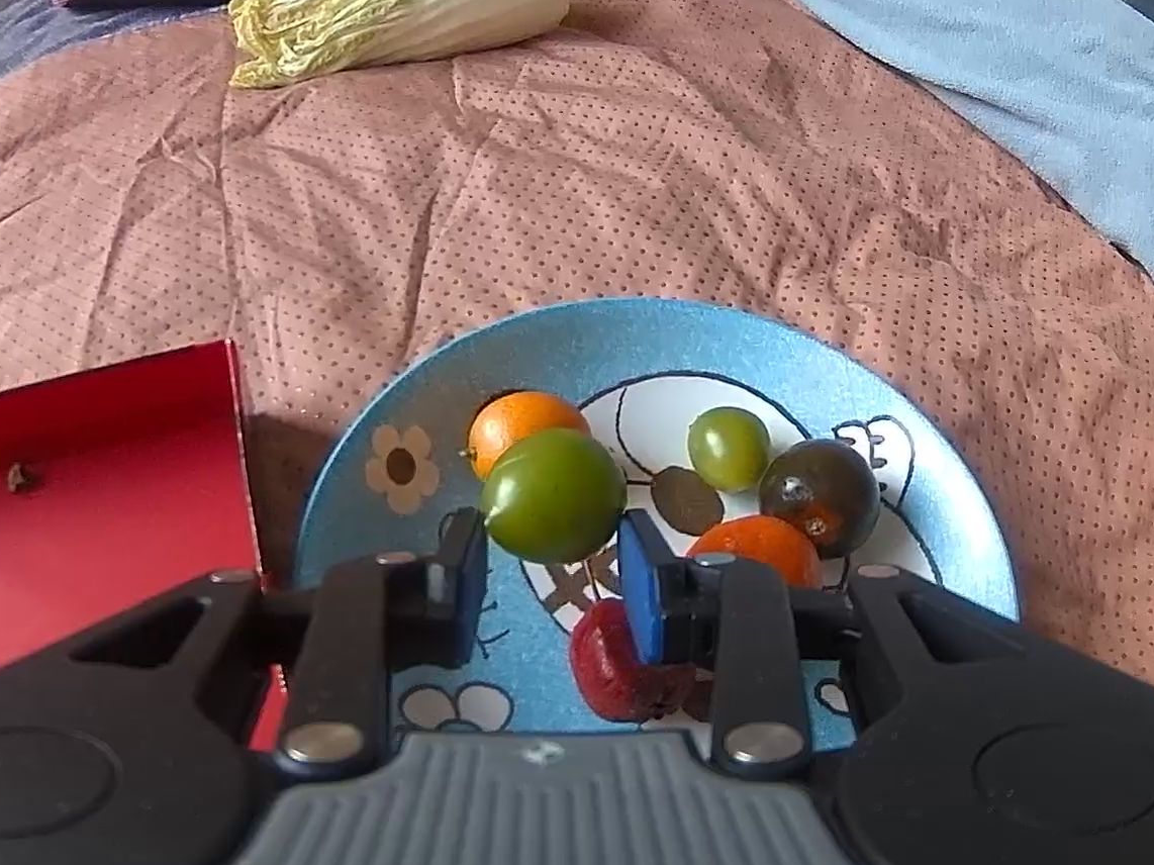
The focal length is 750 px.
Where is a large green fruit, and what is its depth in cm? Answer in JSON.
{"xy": [553, 496], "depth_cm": 14.6}
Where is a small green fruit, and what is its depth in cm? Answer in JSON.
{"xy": [728, 446], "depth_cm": 23.0}
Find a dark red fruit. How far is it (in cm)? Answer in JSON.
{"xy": [606, 668], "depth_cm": 17.0}
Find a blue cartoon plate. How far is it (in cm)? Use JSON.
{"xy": [374, 430], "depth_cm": 22.1}
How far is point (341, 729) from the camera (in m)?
0.062
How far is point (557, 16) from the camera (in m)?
0.441
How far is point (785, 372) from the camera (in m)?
0.256
